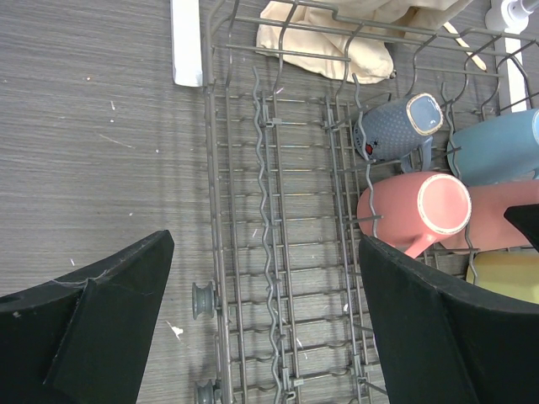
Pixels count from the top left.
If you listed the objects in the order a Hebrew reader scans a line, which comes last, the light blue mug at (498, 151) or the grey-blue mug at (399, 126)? the grey-blue mug
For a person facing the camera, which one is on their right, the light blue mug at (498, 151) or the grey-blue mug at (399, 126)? the grey-blue mug
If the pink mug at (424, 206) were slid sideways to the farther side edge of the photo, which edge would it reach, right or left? left
